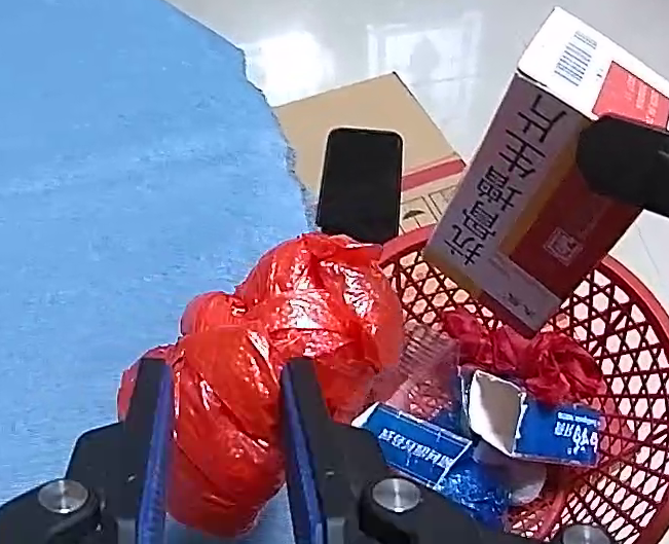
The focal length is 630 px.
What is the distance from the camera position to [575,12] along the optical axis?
1.48 meters

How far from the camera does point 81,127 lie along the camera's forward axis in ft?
1.27

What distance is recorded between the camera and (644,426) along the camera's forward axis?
1.204ft

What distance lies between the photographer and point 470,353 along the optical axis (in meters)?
0.43

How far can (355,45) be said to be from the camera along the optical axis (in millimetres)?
1426

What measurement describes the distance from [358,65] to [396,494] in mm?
1394

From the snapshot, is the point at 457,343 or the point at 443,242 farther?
the point at 457,343

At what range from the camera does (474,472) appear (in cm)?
38.5

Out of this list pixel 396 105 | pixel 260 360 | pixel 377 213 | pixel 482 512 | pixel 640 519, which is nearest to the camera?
pixel 260 360

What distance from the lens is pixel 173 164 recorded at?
1.200 feet

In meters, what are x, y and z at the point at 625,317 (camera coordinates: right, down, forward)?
(0.192, 0.032, 0.383)

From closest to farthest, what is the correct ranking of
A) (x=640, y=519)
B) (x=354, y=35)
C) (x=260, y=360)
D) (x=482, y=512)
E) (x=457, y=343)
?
(x=260, y=360), (x=640, y=519), (x=482, y=512), (x=457, y=343), (x=354, y=35)

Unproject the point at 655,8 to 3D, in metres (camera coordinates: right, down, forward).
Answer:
(0.928, -0.690, 1.492)

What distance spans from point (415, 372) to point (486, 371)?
0.05m

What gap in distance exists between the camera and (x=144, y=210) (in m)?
0.35

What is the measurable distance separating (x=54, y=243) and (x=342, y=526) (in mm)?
304

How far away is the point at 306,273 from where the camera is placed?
0.466ft

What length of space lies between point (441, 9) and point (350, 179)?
43.46 inches

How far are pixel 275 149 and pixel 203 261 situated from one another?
98 millimetres

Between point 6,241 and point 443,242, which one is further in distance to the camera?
point 6,241

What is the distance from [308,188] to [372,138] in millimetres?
87

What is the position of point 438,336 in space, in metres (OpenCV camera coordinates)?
(0.074, 0.046, 0.444)

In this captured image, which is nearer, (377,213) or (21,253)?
(21,253)
